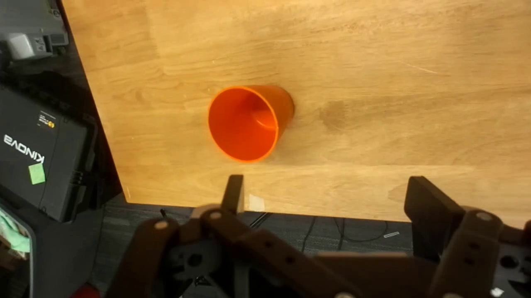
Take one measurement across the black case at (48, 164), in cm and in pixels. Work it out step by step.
Actual size ≈ 49.4 cm
Edges: (48, 94), (48, 215)
Size in the image = 215 − 94 = 121 px
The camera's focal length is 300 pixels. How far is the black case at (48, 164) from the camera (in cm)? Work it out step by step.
Depth = focal length × actual size ÷ size in the image = 300 × 49.4 ÷ 121 = 122.5 cm
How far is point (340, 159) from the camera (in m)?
0.356
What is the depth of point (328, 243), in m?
1.262
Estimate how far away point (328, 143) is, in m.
0.356
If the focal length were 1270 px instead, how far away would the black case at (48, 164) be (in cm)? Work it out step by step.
Depth = focal length × actual size ÷ size in the image = 1270 × 49.4 ÷ 121 = 518.5 cm
